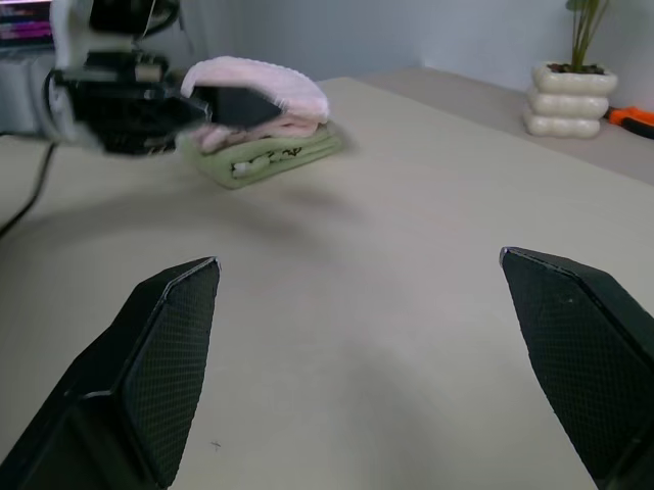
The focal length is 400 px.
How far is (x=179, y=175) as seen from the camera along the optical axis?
460mm

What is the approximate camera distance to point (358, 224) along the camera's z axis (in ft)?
1.19

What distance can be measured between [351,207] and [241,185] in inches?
4.83

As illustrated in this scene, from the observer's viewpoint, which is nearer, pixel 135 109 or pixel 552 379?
pixel 552 379

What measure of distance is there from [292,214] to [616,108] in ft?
1.74

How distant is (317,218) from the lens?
1.233 feet

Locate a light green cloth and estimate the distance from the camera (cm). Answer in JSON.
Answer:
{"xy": [267, 160], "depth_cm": 43.8}

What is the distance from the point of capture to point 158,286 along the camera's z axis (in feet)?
0.24

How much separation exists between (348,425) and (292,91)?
34.2cm

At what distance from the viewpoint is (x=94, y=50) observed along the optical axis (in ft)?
0.79

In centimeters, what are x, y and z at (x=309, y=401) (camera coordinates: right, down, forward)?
(-0.7, 8.6, 21.9)

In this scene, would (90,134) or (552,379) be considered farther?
(90,134)

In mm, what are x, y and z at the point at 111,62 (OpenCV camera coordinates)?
(-125, -108, 239)

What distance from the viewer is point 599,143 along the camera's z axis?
516 mm

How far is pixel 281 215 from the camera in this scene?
382 millimetres

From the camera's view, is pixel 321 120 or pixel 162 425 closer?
pixel 162 425

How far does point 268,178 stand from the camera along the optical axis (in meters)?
0.45

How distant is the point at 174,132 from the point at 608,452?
22.9 centimetres
